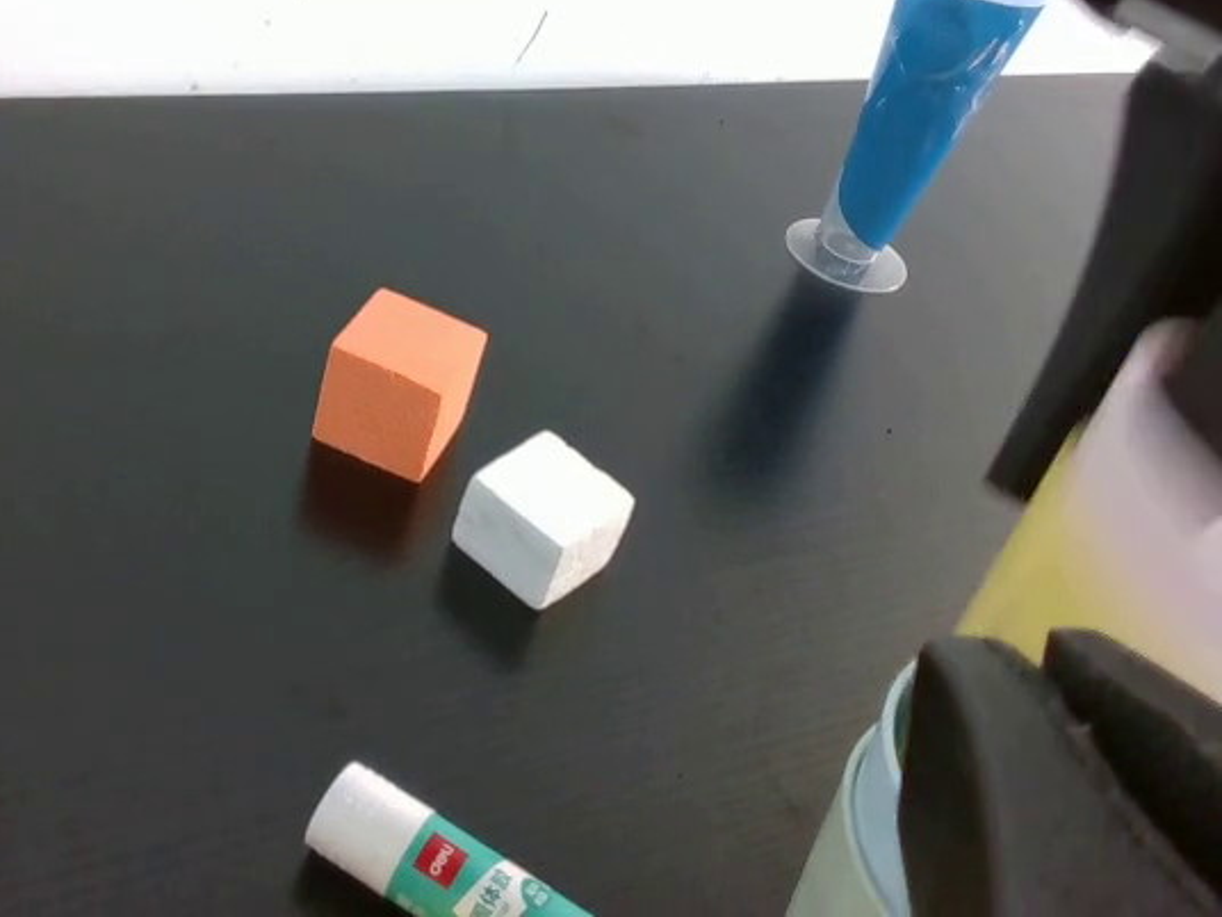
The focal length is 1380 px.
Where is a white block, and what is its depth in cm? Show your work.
Pixel: (541, 516)
Endpoints: (481, 468), (600, 567)
Size in pixels = √((600 − 481)² + (567 − 468)²) = 155 px
True size ≈ 4.4 cm
Depth = focal length × true size / size in pixels = 1380 × 4.4 / 155 = 39.2 cm
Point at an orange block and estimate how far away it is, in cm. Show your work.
Pixel: (404, 363)
Endpoints: (364, 458), (428, 309)
Size in pixels = √((428 − 364)² + (458 − 309)²) = 162 px
True size ≈ 4.9 cm
Depth = focal length × true size / size in pixels = 1380 × 4.9 / 162 = 41.7 cm
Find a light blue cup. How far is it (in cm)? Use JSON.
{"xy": [965, 5], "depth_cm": 49.2}
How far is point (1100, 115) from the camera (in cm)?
84.3
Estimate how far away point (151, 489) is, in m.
0.39
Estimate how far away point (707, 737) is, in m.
0.36
